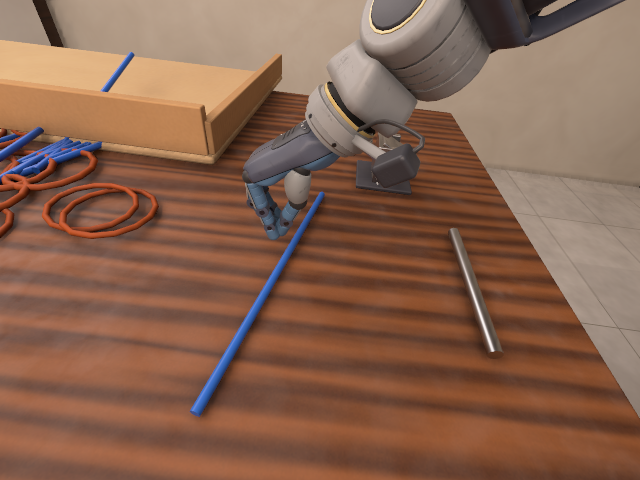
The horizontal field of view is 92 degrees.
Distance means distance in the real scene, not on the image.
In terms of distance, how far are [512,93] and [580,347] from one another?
221.8 cm

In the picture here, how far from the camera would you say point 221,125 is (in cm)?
57.1

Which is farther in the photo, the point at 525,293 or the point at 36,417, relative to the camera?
the point at 525,293

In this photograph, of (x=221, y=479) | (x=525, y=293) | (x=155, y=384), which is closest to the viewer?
(x=221, y=479)

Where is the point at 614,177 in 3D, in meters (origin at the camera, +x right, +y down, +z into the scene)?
(2.198, -0.466, 2.303)

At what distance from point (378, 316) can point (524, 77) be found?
7.572 ft

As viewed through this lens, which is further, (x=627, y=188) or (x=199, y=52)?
(x=627, y=188)

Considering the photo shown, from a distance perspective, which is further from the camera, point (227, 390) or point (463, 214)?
point (463, 214)

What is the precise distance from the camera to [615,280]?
60.06 inches

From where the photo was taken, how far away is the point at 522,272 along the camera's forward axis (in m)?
0.423

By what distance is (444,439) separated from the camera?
260 millimetres

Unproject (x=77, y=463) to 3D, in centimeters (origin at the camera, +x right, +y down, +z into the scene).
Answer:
(-17.8, 16.4, 22.7)

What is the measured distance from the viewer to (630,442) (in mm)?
271

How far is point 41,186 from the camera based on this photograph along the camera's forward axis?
455 mm

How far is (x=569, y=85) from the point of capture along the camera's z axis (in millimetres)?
1954

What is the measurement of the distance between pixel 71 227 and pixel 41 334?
15.9 centimetres

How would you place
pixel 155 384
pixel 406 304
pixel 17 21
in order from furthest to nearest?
1. pixel 17 21
2. pixel 406 304
3. pixel 155 384

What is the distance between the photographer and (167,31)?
2.007 meters

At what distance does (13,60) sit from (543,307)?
139.1 cm

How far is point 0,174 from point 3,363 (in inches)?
13.62

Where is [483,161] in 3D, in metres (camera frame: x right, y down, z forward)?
(1.237, -0.594, 2.335)

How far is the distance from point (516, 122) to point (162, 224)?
2448 millimetres

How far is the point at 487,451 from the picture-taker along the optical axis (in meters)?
0.256
